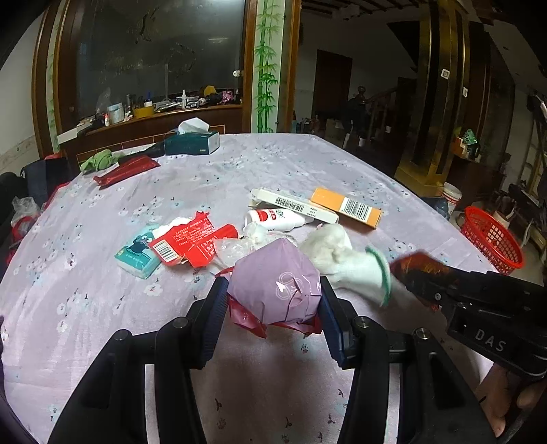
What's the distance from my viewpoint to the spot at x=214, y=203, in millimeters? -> It's about 320 mm away.
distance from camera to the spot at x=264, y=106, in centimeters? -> The spot at x=264, y=106 sits about 113.7 cm away.
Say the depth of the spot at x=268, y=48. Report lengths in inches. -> Looks like 35.5 in.
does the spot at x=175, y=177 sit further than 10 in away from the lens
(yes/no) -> Yes
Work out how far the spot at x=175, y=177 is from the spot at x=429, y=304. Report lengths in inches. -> I get 17.9 in.
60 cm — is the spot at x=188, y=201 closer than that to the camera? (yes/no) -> Yes
